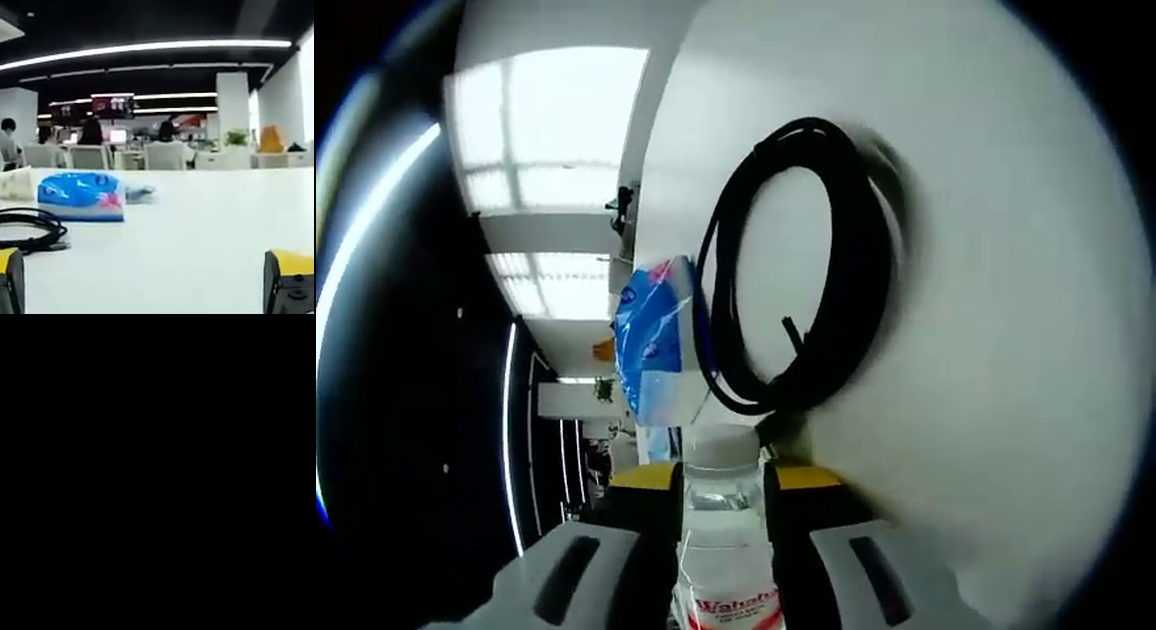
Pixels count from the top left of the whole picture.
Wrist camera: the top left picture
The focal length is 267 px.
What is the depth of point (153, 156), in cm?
303.3
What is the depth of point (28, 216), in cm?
34.5
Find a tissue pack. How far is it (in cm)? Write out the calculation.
Pixel: (81, 195)
Edge pixels: (36, 195), (124, 195)
Size in pixels = 124 - 36 = 88 px
Actual size ≈ 14.0 cm
Depth = focal length × actual size / size in pixels = 267 × 14.0 / 88 = 42.5 cm
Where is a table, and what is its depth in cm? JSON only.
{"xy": [240, 232], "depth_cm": 30.4}
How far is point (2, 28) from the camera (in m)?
3.40
